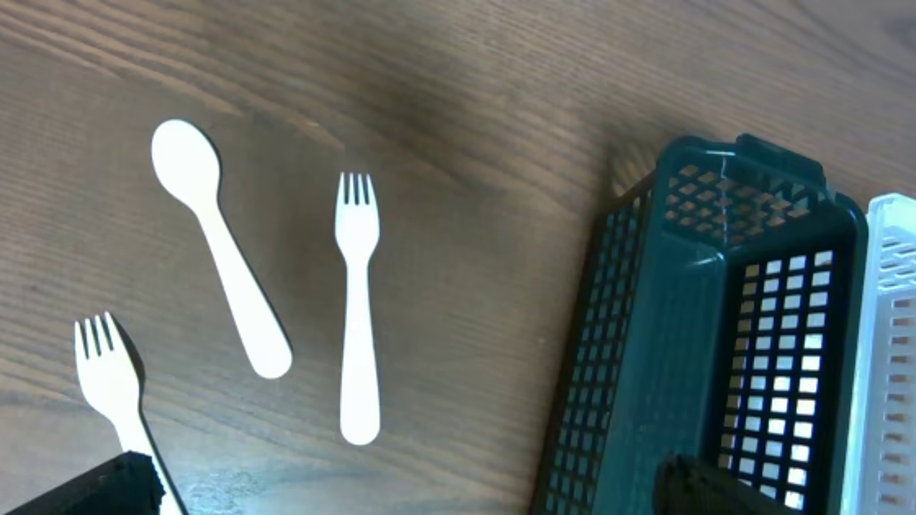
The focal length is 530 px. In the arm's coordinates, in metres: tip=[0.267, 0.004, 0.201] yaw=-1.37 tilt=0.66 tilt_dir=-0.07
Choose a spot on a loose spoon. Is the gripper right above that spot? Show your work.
Loose spoon: pixel (216, 246)
Where the gripper would land: (321, 416)
Gap right in the picture: about -0.063 m
Gap up in the picture: about 0.096 m
Picture right, in the arm's axes = (cos(yaw), sin(yaw)) = (cos(-1.37), sin(-1.37)) = (0.199, -0.980)
Picture up, in the arm's axes = (-sin(yaw), cos(yaw)) = (0.980, 0.199)
Move = gap right * picture right + gap up * picture up = -0.063 * (0.199, -0.980) + 0.096 * (0.980, 0.199) = (0.082, 0.081) m
New position = tip + move = (0.267, 0.004) + (0.082, 0.081) = (0.349, 0.085) m
Length of the move = sqrt(0.082^2 + 0.081^2) = 0.115 m
Lined up (within 0.02 m)? 0.115 >= 0.02, so no
